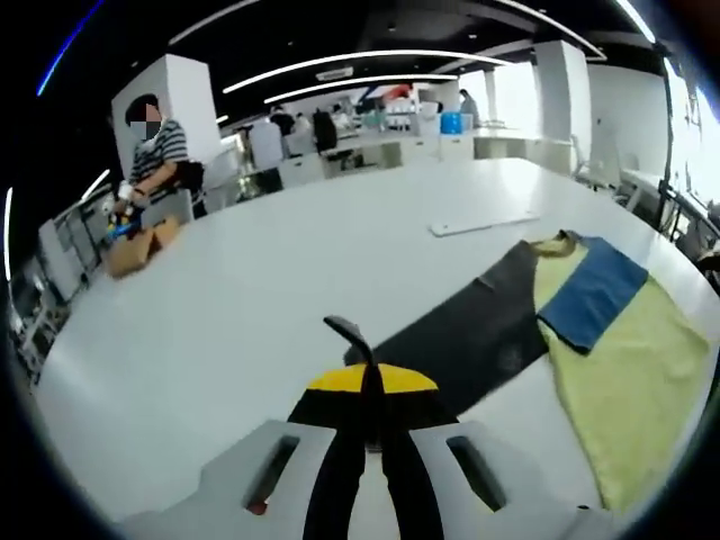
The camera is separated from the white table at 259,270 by 43.2cm.
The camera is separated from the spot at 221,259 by 50.8cm.
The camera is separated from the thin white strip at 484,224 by 43.5cm.
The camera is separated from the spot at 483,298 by 27.7cm.
